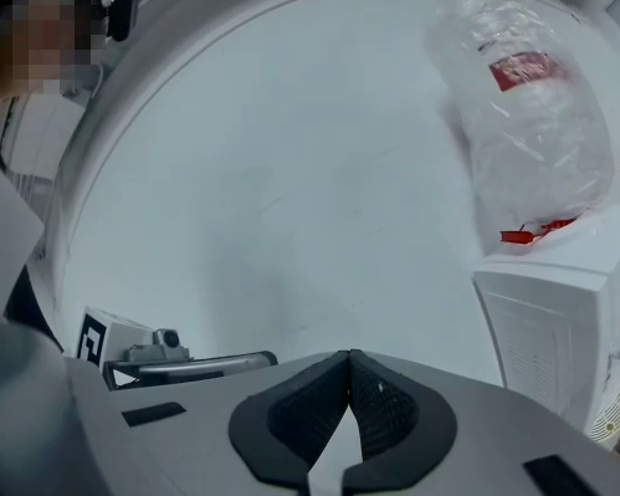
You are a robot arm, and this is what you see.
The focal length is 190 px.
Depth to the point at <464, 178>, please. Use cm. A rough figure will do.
About 32 cm.
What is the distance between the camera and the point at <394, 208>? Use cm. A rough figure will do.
37 cm or so.
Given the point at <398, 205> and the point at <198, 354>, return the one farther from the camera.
Looks like the point at <198, 354>.
